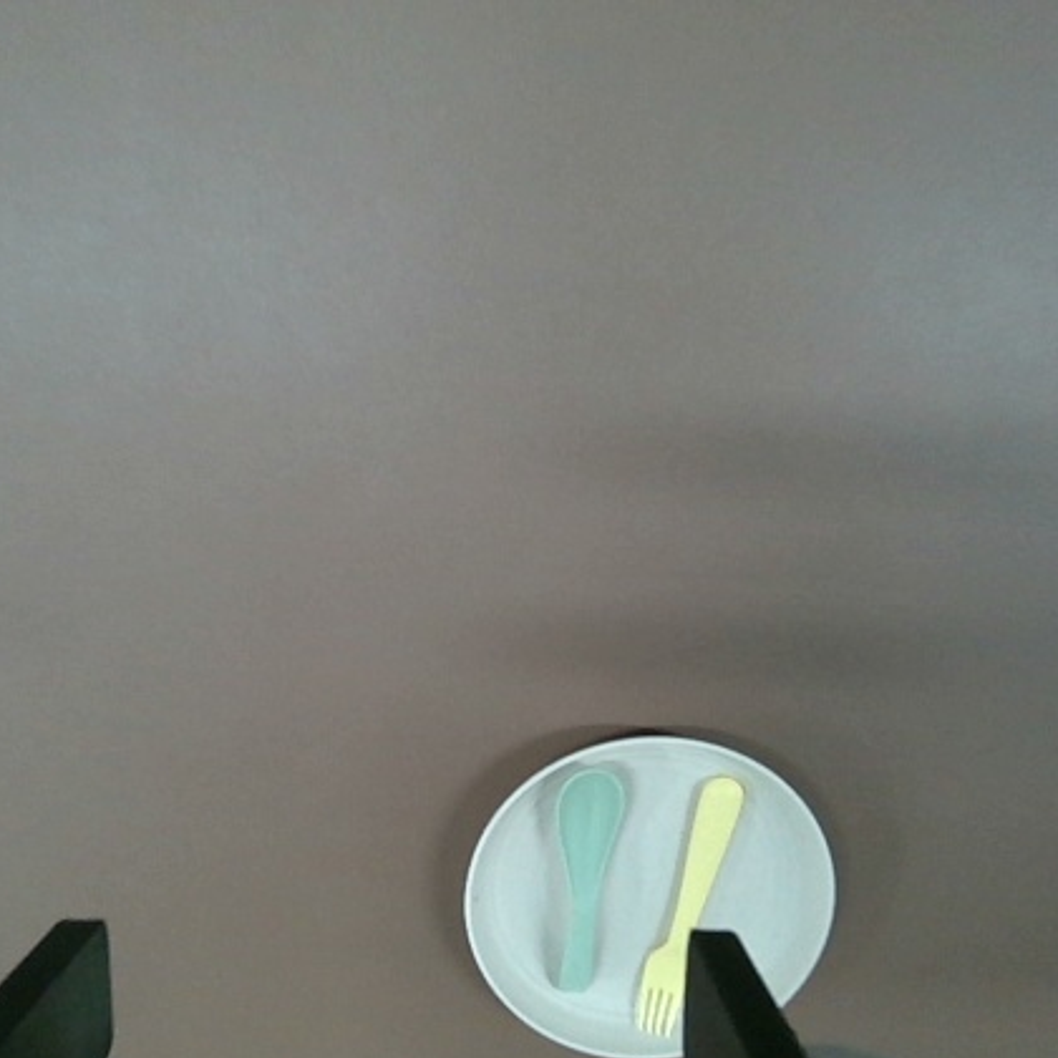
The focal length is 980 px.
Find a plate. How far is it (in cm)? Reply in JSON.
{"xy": [774, 882], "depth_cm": 53.9}
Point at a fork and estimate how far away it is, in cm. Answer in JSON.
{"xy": [719, 804], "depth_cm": 52.3}
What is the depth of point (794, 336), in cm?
46.8
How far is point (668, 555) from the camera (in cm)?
49.8
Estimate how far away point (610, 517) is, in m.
0.493
